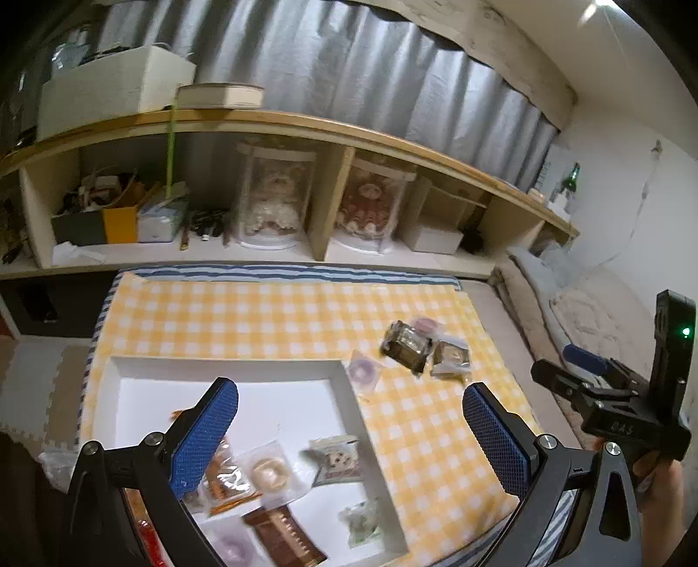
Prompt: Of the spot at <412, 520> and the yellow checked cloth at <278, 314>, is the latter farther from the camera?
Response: Yes

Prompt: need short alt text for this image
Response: Grippers over a tray of wrapped snacks

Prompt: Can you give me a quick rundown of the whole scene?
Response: A table with a yellow and white checked cloth holds a white tray of small wrapped items, with a few more packets lying outside it. Behind it is a wooden shelf with two dolls in clear cases and assorted odds and ends, in front of a silvery curtain. Black gripper jaws with blue pads frame the foreground, and another handheld gripper is on the right.

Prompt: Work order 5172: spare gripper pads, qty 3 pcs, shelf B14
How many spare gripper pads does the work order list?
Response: The work order lists 3 pcs of spare gripper pads.

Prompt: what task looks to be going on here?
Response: It looks like small wrapped packets are being moved into or out of a white tray with grippers.

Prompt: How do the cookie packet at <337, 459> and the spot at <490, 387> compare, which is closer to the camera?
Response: The cookie packet at <337, 459>

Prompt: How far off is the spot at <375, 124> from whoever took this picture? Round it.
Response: 64 cm

